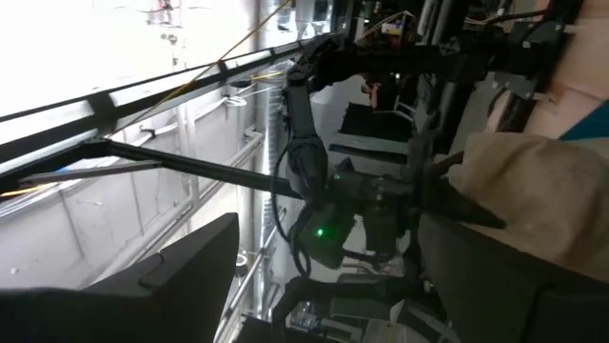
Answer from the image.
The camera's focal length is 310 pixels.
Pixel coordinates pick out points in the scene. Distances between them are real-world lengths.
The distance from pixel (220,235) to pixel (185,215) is 3.7 meters.
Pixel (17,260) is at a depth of 2.0 meters.
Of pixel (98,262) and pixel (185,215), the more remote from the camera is pixel (185,215).
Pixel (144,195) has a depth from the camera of 3.0 meters.
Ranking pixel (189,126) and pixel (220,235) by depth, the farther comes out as pixel (189,126).
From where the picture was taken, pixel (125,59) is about 2.4 meters away.
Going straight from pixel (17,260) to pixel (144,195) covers 1.1 meters.
